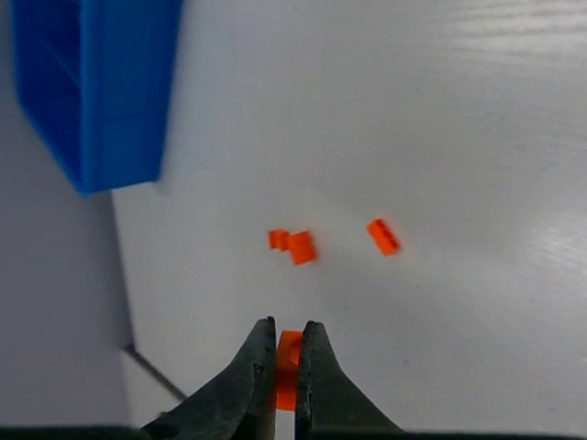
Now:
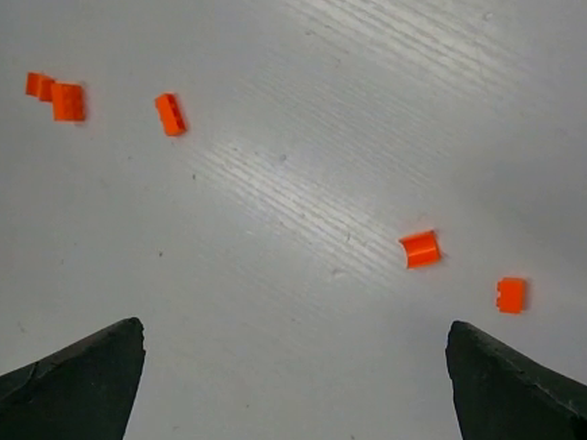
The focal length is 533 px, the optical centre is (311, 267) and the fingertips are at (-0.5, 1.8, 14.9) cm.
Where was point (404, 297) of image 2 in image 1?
out of view
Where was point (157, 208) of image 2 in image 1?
[393, 322]
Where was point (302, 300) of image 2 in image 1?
[556, 392]
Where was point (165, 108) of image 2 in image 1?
[377, 233]
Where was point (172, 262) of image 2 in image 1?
[416, 364]
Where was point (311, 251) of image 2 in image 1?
[550, 340]
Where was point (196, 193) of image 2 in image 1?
[423, 301]
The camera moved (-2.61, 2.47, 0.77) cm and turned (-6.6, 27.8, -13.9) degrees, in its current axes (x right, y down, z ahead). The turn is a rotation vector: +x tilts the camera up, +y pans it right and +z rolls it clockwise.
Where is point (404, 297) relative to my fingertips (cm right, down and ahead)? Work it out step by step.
Same point in image 1: out of view, so can't triangulate
Estimated depth ≈ 28.3 cm
Right of the camera = (x - centre x) · depth / focal length = (404 - 311) · 28.3 / 533 = 4.9 cm
Down from the camera = (y - centre y) · depth / focal length = (297 - 267) · 28.3 / 533 = 1.6 cm
Offset = (right, down, depth) - fingertips = (4.9, 1.6, 28.3) - (-0.5, 1.8, 14.9) = (5.4, -0.2, 13.4) cm
Is that point where the fingertips would close? no
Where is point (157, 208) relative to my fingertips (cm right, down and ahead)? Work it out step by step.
Same point in image 1: (393, 322)
Lens distortion: small
Without the rotation = (393, 322) rotated by (6.6, -27.8, 13.9) degrees = (121, 247)
Disparity in y = 247 - 208 = 39 px
Pixels from centre = 247 - 267 = -20 px
Depth = (focal length · move down - pixels from centre · move ahead) / disparity = (533 · 2.47 - (-20) · 0.77) / 39 = (1316.51 - (-15.4)) / 39 = 1331.91 / 39 = 34.2 cm
Right of the camera = (x - centre x) · depth / focal length = (157 - 311) · 34.2 / 533 = -9.9 cm
Down from the camera = (y - centre y) · depth / focal length = (208 - 267) · 34.2 / 533 = -3.8 cm
Offset = (right, down, depth) - fingertips = (-9.9, -3.8, 34.2) - (-0.5, 1.8, 14.9) = (-9.4, -5.6, 19.3) cm
Is that point where the fingertips would close? no
